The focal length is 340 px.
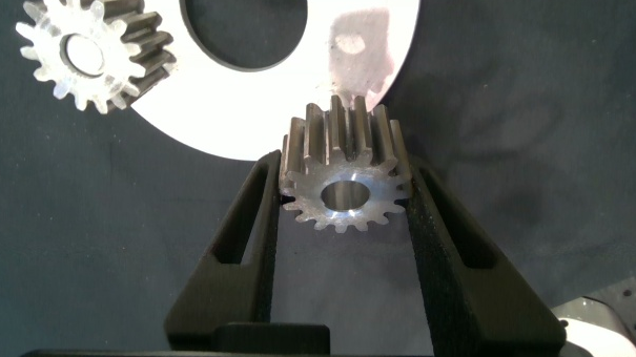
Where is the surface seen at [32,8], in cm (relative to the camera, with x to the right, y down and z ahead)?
(-9.2, -5.5, 10.6)

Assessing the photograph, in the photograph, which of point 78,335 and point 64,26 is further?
point 78,335

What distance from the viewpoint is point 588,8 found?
5.63 inches

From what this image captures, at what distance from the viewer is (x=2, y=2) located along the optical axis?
5.38 inches

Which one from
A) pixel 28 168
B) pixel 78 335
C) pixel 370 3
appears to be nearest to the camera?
pixel 370 3

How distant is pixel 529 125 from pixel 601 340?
0.906 feet

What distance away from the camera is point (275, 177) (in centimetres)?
10.6

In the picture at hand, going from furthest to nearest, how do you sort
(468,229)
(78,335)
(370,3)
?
(78,335), (370,3), (468,229)

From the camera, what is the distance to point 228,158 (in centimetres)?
16.9

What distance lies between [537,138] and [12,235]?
30.3cm

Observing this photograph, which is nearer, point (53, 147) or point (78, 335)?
point (53, 147)

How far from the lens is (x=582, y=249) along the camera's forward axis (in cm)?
21.4

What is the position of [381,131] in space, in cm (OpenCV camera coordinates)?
(1.9, -1.4, 10.4)

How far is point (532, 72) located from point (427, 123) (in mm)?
51

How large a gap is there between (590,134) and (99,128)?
247 millimetres

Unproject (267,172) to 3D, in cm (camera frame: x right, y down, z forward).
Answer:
(-1.6, -0.2, 10.9)

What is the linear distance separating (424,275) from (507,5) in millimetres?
119

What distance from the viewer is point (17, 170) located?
17.8cm

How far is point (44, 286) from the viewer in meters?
0.225

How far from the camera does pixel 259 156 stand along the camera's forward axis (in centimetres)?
16.8

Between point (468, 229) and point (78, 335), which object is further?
point (78, 335)

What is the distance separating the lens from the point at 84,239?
204mm

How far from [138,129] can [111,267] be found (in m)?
0.104
